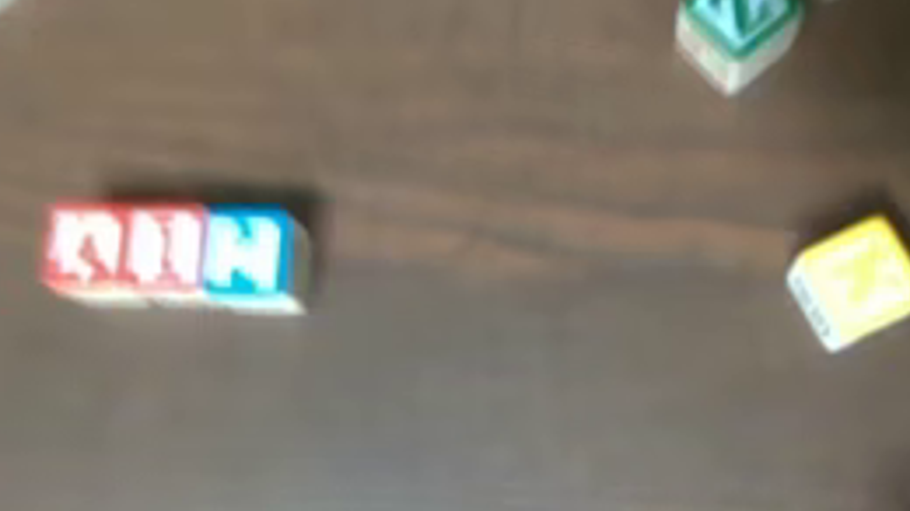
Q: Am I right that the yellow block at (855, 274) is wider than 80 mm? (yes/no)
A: no
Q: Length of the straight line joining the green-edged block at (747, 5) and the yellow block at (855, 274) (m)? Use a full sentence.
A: Measured in 3D, the distance from the green-edged block at (747, 5) to the yellow block at (855, 274) is 0.096 m.
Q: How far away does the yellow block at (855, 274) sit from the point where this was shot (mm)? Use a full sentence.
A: The distance between the lens and the yellow block at (855, 274) is 353 mm.
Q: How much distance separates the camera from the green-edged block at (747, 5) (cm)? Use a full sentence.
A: The depth of the green-edged block at (747, 5) is 38.0 cm.
